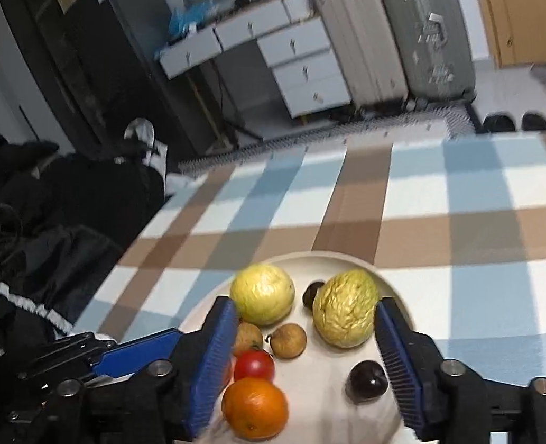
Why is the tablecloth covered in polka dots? The tablecloth doesn't have polka dots; it has wide stripes in blue, brown and white.
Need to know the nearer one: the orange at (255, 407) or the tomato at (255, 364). Closer: the orange
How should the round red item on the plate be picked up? Gently, without squeezing hard.
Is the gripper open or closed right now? The gripper is open, with its two fingers spread apart.
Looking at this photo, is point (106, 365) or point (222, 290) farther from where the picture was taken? Point (222, 290) lies farther out.
